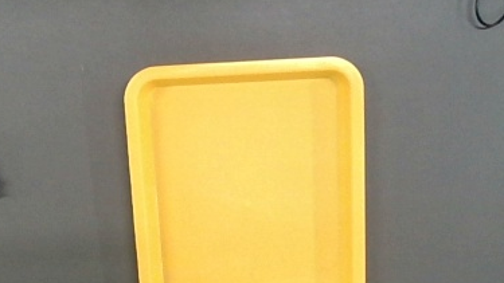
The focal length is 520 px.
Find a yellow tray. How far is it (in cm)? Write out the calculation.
Position in the image: (246, 150)
Endpoints: (133, 208), (362, 196)
Apparent span = √((362 − 133)² + (208 − 196)²) = 229 px
Physical span ≈ 26.3 cm
Distance from the camera = focal length × physical span / apparent span = 520 × 26.3 / 229 = 59.7 cm
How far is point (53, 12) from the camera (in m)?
0.594
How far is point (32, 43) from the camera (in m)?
0.600
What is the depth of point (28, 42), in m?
0.600
